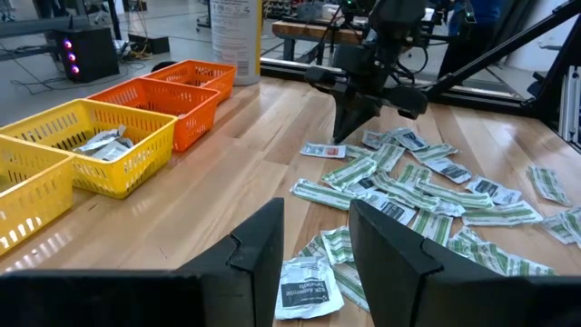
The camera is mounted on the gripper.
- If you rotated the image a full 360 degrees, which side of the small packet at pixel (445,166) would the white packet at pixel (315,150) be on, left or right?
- left
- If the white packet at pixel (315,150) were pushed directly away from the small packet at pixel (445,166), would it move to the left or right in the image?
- left
